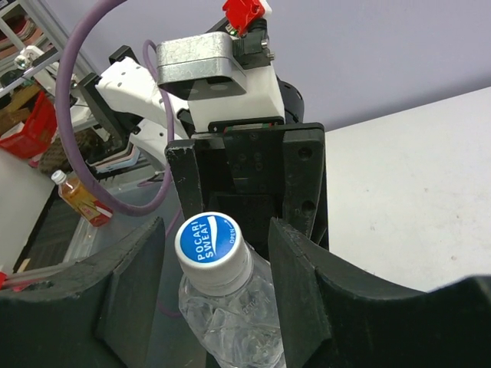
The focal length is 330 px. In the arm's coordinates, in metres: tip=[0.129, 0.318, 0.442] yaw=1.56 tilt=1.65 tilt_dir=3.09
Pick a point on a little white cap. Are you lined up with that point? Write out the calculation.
Little white cap: pixel (214, 256)
Going straight down, the gripper lands at: (215, 224)
Offset right in the image ≈ 0.000 m
Offset up in the image ≈ -0.018 m
Image right, in the arm's axes = (cos(yaw), sin(yaw)) = (cos(1.56), sin(1.56)) = (0.011, 1.000)
Image up, in the arm's axes = (-sin(yaw), cos(yaw)) = (-1.000, 0.011)
Move = offset right · image right + offset up · image up = 0.000 · (0.011, 1.000) + (-0.018) · (-1.000, 0.011) = (0.018, 0.000) m
New position = tip + move = (0.129, 0.318) + (0.018, 0.000) = (0.147, 0.318) m
Distance to move = √(0.018² + 0.000²) = 0.018 m
Lined up (within 0.02 m)? 0.018 < 0.02, so yes
